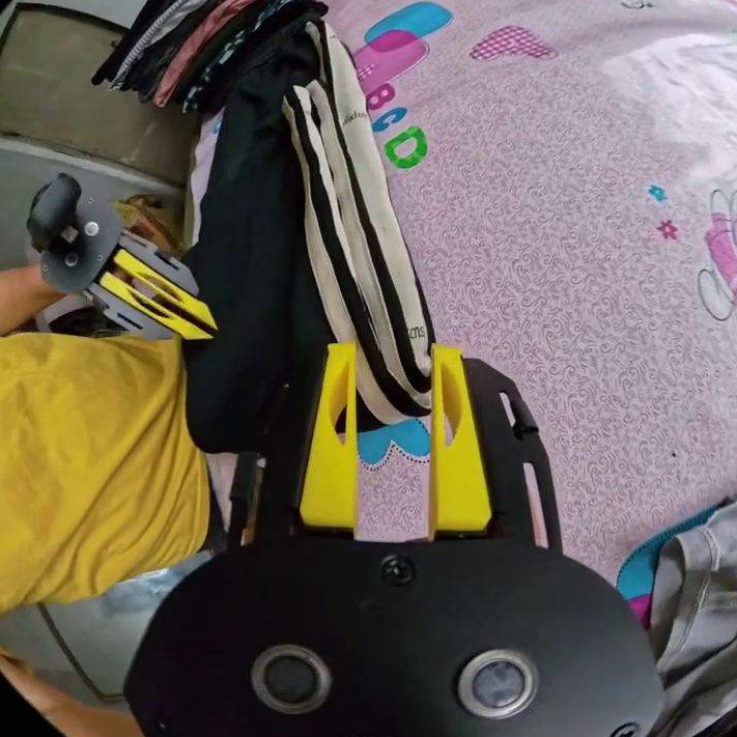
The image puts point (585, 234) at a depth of 134 mm.
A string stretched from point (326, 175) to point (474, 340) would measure 165 mm.
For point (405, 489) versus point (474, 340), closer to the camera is point (474, 340).
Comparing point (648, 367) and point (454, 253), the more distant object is point (454, 253).
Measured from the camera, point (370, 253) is 186 mm away.
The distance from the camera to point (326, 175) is 191 mm.
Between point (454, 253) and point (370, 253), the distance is 57 mm.
